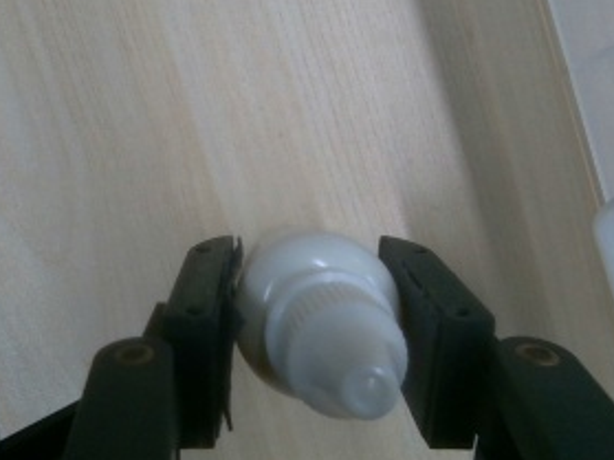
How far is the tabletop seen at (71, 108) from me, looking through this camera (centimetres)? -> 12.2
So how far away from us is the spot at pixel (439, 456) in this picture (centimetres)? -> 14.3
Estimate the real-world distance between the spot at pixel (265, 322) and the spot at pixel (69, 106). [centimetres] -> 8.4
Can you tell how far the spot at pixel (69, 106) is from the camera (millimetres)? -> 122
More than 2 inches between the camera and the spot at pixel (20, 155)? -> yes
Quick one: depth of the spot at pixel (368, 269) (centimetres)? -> 9.0
